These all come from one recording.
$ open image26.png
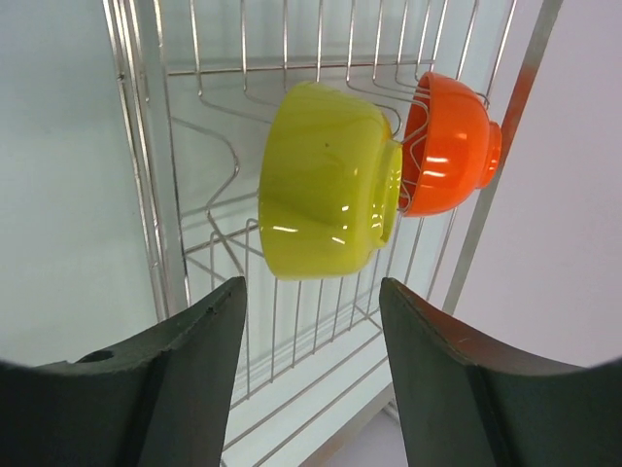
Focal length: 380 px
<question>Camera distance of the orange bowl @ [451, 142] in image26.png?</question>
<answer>About 251 mm.</answer>
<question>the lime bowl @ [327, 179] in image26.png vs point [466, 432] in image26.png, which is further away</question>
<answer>The lime bowl @ [327, 179] in image26.png lies farther out.</answer>
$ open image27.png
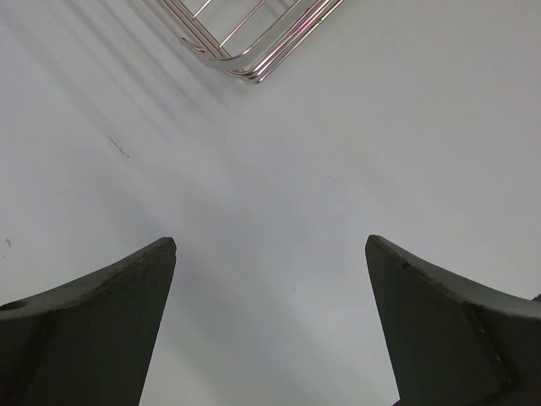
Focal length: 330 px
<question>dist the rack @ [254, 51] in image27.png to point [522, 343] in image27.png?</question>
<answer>266 mm</answer>
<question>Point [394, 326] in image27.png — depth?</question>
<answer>116 mm from the camera.</answer>
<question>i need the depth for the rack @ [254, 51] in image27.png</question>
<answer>269 mm from the camera.</answer>
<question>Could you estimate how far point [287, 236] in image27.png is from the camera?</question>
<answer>It's roughly 274 mm from the lens.</answer>
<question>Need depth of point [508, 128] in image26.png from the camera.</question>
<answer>That's 315 mm.</answer>
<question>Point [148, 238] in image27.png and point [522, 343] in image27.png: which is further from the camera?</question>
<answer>Point [148, 238] in image27.png is the farther one.</answer>
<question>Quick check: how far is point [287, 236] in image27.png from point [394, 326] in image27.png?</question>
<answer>Just about 161 mm.</answer>
